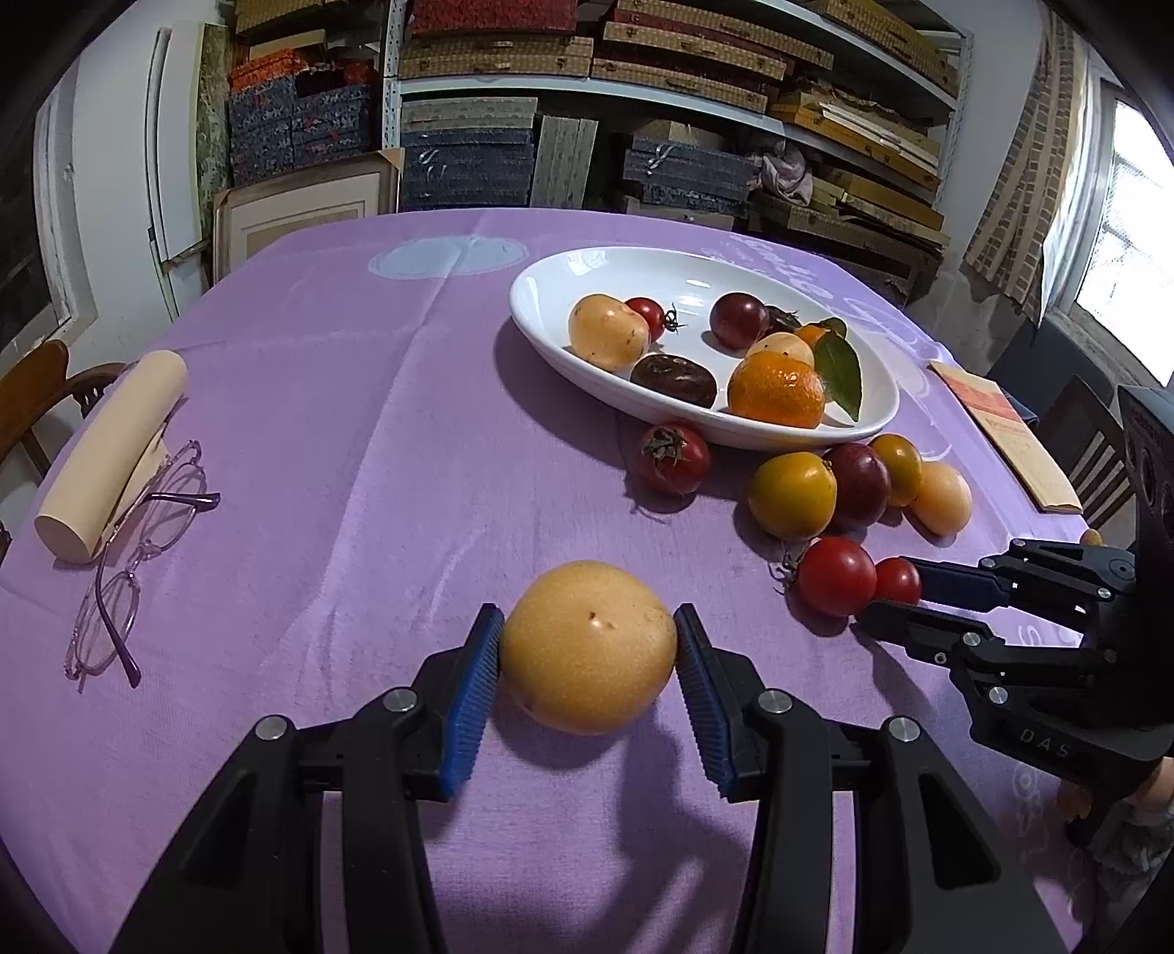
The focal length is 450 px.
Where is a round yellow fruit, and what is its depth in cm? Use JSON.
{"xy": [587, 646], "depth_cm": 9.4}
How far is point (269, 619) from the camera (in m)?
0.13
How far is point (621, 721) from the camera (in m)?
0.10
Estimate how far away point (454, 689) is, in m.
0.08
